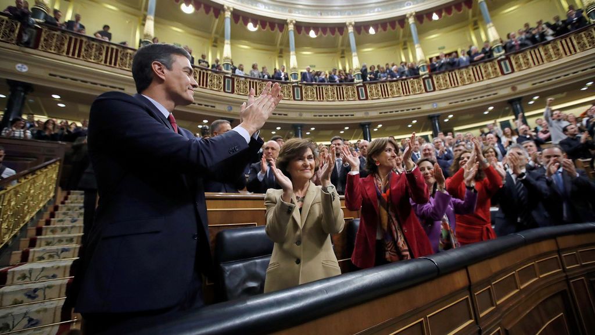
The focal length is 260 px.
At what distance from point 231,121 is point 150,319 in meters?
8.21

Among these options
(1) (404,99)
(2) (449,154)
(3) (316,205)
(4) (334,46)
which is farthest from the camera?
(4) (334,46)

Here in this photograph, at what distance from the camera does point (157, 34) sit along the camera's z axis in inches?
391

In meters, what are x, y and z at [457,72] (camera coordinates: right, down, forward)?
(5.47, -3.22, 8.76)

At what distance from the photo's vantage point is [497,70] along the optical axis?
326 inches

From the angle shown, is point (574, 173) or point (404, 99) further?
point (404, 99)

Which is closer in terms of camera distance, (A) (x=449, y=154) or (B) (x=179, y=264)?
(B) (x=179, y=264)

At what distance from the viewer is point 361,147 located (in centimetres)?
442

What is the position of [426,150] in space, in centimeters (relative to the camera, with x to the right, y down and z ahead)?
(147, -19, 293)

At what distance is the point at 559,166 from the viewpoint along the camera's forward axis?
2447mm

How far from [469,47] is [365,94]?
5.75 metres

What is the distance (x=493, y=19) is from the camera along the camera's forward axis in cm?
1090

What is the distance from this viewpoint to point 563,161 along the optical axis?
7.66ft

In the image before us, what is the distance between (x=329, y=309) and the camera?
0.61 m

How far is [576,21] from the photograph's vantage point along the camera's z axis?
25.0 feet

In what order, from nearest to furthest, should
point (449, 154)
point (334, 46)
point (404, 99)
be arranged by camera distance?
point (449, 154), point (404, 99), point (334, 46)

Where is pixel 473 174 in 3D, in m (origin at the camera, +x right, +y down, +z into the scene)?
(1.34, 0.06, 1.95)

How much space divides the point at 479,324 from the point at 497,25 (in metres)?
14.0

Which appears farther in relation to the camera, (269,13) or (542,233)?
(269,13)

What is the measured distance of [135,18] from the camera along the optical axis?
31.9 ft

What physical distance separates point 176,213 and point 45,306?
197cm

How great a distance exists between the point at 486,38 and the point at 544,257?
12596 millimetres

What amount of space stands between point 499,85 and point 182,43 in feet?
37.8
